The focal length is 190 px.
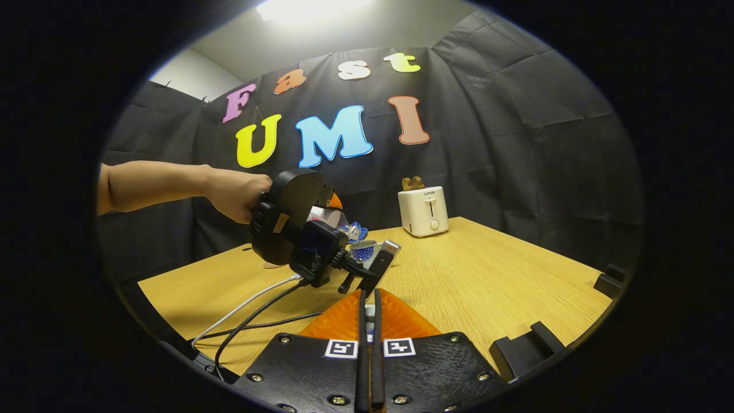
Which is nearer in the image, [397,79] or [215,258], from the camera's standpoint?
[215,258]

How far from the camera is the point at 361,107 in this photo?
2.510 ft

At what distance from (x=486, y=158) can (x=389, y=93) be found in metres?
0.598

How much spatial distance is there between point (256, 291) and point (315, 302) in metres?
0.156

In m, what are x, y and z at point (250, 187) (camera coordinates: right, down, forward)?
(-0.126, -0.028, 0.166)

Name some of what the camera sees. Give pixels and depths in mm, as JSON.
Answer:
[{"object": "teapot", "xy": [363, 250], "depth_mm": 350}]

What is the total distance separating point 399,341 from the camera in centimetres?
6.3

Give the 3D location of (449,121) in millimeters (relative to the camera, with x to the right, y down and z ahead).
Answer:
(402, -501, 738)

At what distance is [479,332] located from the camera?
120mm

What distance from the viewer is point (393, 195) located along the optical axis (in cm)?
77.1

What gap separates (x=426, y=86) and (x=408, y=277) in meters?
1.035

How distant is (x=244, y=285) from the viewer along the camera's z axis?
1.059 ft

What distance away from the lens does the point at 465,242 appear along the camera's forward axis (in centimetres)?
41.9

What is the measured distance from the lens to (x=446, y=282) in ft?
0.828

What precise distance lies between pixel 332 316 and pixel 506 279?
25.5cm

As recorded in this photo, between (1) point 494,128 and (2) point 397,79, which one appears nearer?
(1) point 494,128

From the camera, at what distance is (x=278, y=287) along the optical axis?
32.0 cm

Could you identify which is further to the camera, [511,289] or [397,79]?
[397,79]
